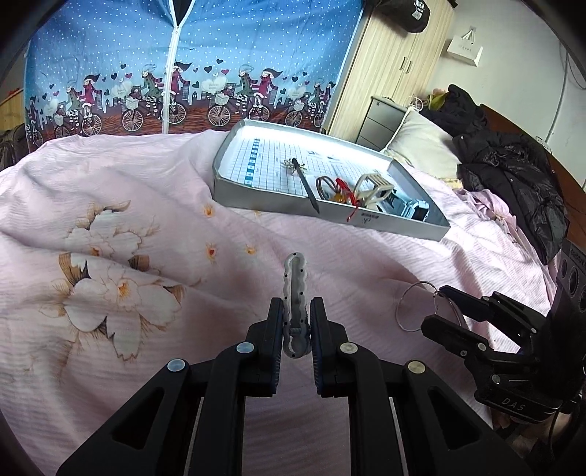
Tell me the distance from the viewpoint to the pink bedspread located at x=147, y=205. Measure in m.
It's 0.192 metres away.
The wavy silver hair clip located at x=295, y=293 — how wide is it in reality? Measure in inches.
Something like 0.4 inches.
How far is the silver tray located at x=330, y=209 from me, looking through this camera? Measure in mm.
About 244 millimetres from the camera.
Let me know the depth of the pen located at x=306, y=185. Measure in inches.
9.7 inches, roughly.
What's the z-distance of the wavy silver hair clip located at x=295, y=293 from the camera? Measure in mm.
It's roughly 115 millimetres from the lens.
